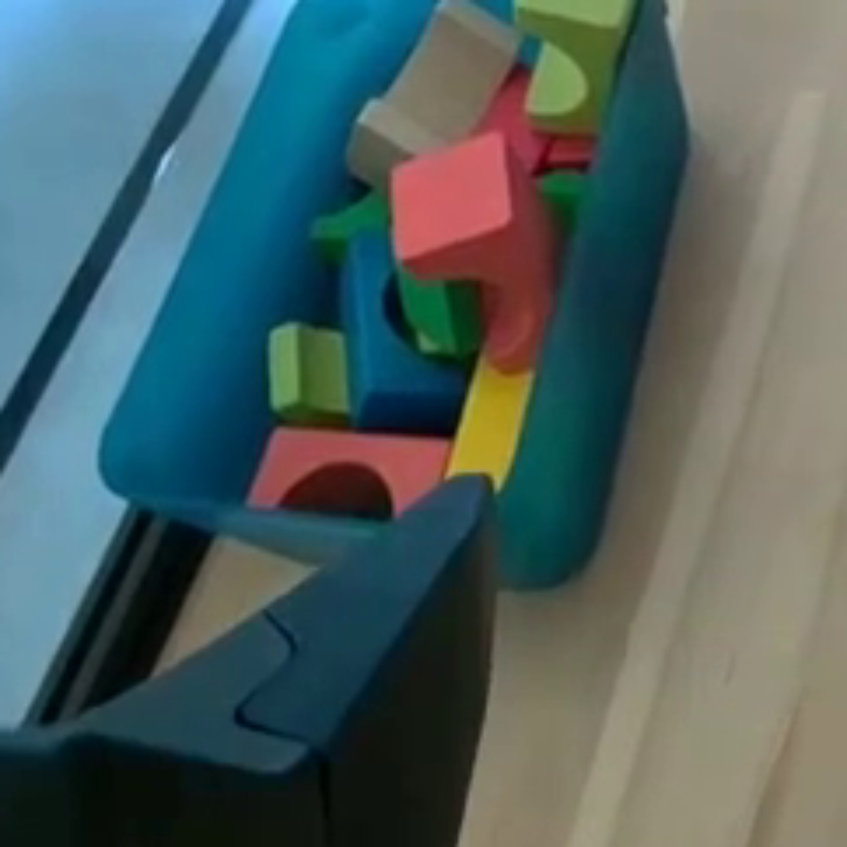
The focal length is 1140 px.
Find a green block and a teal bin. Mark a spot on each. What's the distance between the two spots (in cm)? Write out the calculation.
Green block: at (309, 397), depth ≈ 33.6 cm
Teal bin: at (187, 435), depth ≈ 32.1 cm
Difference in the image plane ≈ 3.3 cm
Depth difference = 33.6 - 32.1 = 1.5 cm
Distance = sqrt(difference in the image plane^2 + depth difference^2) = sqrt(3.3^2 + 1.5^2) = 3.6 cm
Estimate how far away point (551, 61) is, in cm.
33.5
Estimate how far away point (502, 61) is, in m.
0.357
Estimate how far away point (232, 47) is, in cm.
203.3
